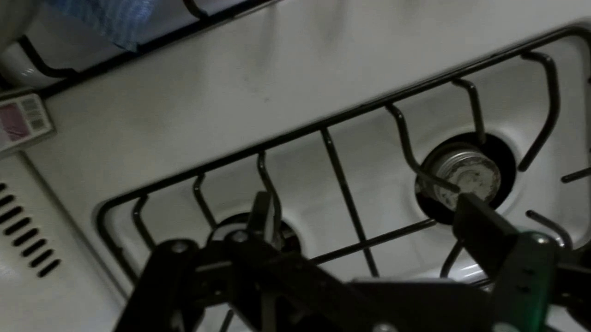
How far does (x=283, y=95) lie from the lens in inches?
10.97

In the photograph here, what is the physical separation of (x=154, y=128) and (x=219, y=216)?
0.109 metres

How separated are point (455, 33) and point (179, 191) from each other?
27.5 cm

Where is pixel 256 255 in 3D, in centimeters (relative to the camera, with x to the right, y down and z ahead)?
(-1.3, 2.7, 10.4)

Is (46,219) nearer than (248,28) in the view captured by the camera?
No

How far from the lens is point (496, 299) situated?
77 mm

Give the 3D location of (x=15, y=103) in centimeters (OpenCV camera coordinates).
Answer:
(-20.6, -4.6, 24.8)

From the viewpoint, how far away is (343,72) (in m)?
0.273

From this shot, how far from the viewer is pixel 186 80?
27.1cm

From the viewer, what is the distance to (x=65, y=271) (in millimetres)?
326

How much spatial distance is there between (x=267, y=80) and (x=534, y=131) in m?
0.255

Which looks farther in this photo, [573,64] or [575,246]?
[575,246]

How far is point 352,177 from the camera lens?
33.5cm

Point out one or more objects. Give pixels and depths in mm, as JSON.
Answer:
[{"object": "small box", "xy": [20, 122], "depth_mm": 249}]

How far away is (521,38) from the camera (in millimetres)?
269

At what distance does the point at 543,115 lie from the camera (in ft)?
1.024

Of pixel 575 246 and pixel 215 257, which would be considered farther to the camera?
pixel 575 246
